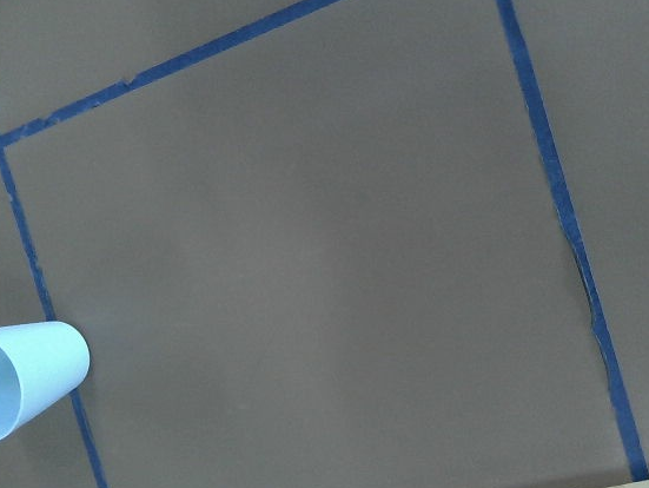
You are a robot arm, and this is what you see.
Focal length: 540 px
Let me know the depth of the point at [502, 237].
I'd estimate 35 centimeters.
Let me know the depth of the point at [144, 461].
I'd estimate 43 centimeters.
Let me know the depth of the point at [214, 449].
I'd estimate 41 centimeters.
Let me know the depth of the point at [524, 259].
I'd estimate 35 centimeters.
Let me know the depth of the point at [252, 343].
I'd estimate 40 centimeters.
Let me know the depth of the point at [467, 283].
I'd estimate 36 centimeters.
